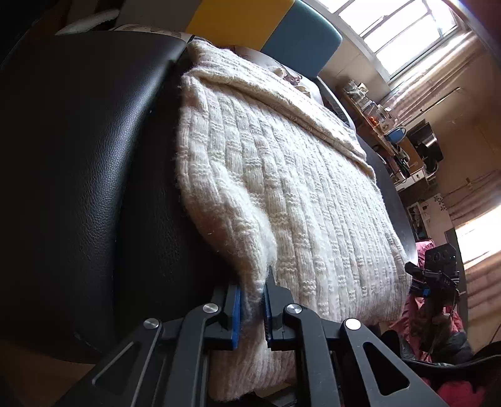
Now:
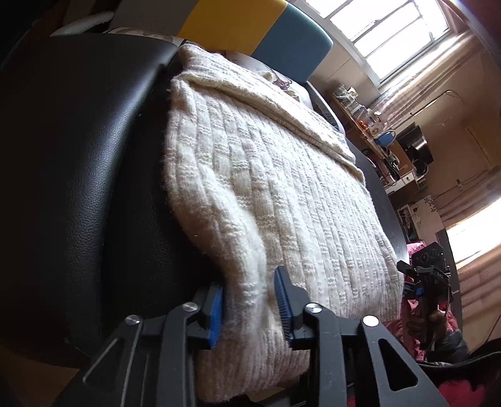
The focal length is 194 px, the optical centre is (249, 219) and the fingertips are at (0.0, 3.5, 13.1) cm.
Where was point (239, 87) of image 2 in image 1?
[250, 83]
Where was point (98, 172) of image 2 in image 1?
[110, 169]
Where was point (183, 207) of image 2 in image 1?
[196, 205]
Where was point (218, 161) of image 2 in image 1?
[231, 158]
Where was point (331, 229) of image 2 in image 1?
[342, 227]
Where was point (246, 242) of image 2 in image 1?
[260, 239]
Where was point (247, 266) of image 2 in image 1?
[261, 264]
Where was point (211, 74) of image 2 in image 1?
[222, 70]
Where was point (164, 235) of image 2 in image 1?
[177, 231]
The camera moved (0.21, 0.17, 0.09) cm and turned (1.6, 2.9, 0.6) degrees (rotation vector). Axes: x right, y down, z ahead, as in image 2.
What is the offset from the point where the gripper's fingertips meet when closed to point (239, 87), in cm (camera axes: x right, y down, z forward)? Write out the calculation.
Match in image 1: (250, 83)
Lens distortion: too large to triangulate
Depth ≈ 20.8 cm
Right of the camera ≈ -1.4 cm
Down from the camera ≈ -17.2 cm
Offset = (right, down, depth) - fingertips = (-1.4, -17.2, 20.8) - (0.0, 3.5, 13.1) = (-1.4, -20.7, 7.7) cm
Between the fingers? no
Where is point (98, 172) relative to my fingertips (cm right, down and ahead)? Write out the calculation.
Match in image 1: (110, 169)
Lens distortion: too large to triangulate
Depth ≈ 11.4 cm
Right of the camera ≈ -11.9 cm
Down from the camera ≈ -3.7 cm
Offset = (right, down, depth) - fingertips = (-11.9, -3.7, 11.4) - (0.0, 3.5, 13.1) = (-11.9, -7.2, -1.7) cm
Between the fingers? no
